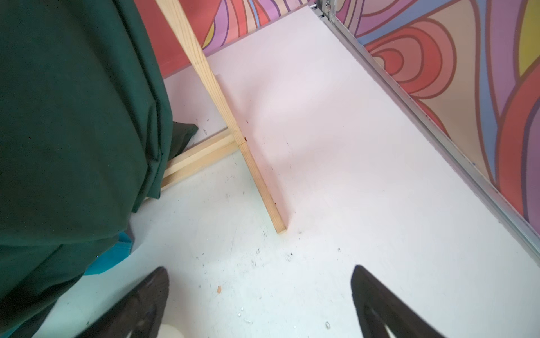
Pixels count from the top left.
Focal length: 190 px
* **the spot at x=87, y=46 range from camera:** 14.3 centimeters
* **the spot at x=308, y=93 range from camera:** 31.1 centimeters
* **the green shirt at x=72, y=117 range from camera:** 13.7 centimeters
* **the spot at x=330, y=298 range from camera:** 20.8 centimeters
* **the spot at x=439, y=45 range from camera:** 23.6 centimeters
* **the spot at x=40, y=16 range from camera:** 11.7 centimeters
